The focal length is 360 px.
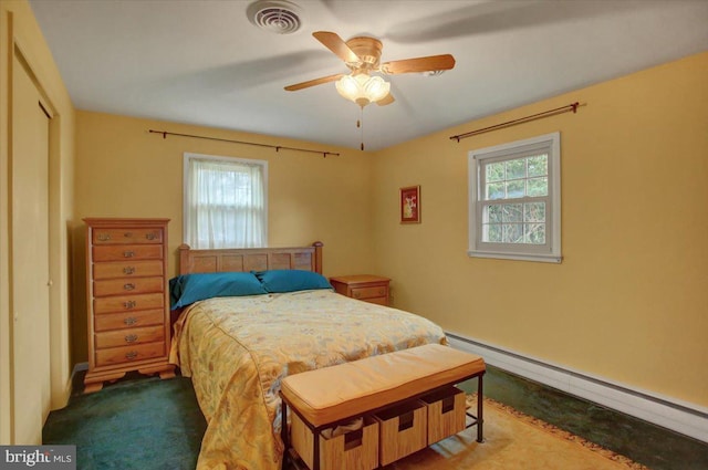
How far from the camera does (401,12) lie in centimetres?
183

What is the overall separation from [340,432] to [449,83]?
8.00 ft

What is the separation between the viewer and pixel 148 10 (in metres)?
1.81

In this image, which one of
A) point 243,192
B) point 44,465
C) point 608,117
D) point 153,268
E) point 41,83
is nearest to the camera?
point 44,465

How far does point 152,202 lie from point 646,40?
4.13 m

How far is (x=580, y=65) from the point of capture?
2396 mm

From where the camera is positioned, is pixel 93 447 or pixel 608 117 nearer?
pixel 93 447

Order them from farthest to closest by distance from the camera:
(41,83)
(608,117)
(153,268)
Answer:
(153,268) > (608,117) > (41,83)

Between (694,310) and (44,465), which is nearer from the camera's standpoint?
(44,465)

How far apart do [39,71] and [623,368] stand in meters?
4.17

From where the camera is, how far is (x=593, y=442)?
2.16 meters

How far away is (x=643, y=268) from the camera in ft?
8.17

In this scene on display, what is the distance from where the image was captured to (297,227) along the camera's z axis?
443 centimetres

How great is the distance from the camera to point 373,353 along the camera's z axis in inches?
88.0

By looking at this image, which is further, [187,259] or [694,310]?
[187,259]

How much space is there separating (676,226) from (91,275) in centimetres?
429

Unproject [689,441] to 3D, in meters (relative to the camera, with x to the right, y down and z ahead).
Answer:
(2.05, 1.26, 2.18)

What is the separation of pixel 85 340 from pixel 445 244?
367cm

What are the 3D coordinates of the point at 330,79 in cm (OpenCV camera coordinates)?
(-14, -90, 206)

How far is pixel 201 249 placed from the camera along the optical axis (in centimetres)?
378

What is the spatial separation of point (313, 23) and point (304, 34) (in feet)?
0.43

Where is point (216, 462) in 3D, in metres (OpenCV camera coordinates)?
(-0.71, 1.18, 1.84)

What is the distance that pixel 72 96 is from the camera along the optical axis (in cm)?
295
